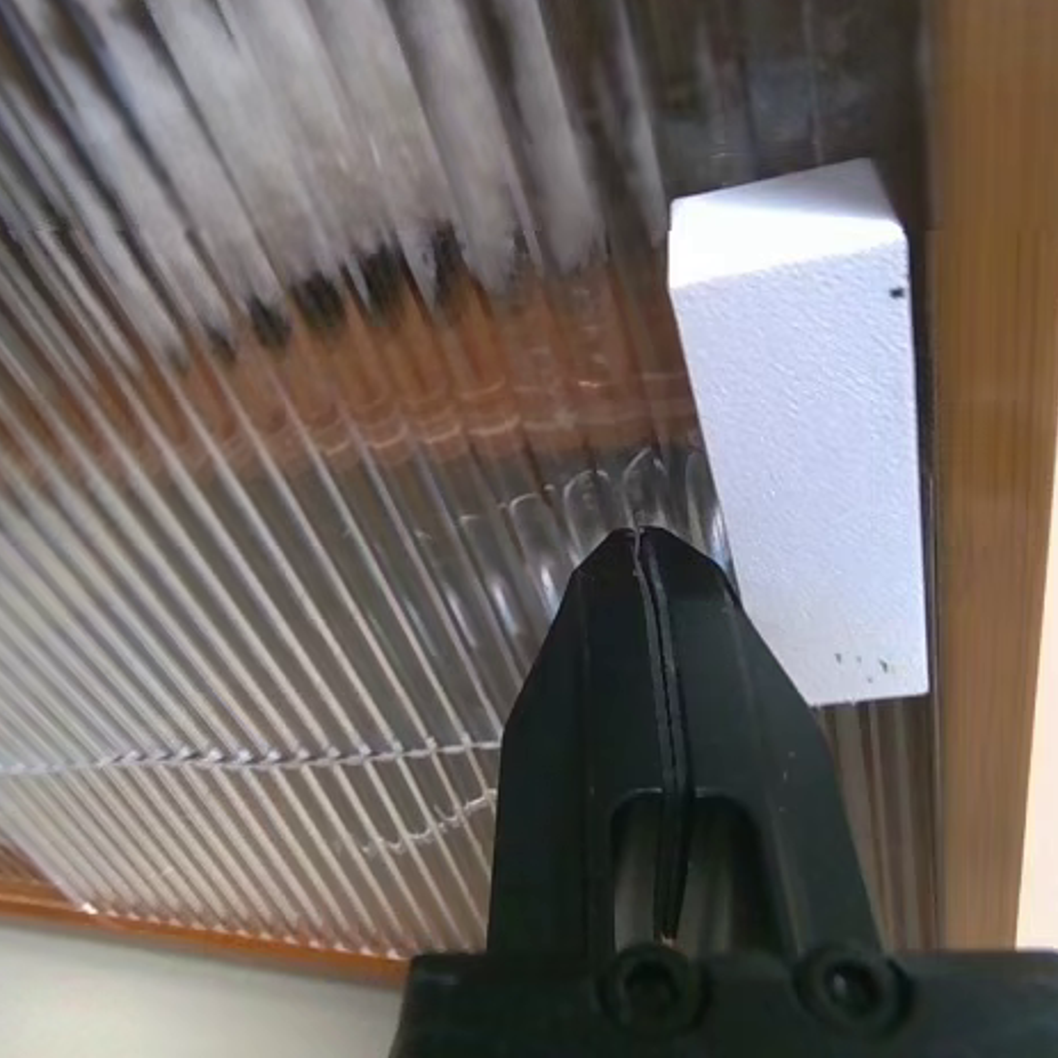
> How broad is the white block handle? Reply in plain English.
A grasp on the white block handle requires a jaw opening of about 1.9 centimetres.
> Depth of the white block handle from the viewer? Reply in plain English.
The white block handle has a depth from the camera of 8.0 centimetres.
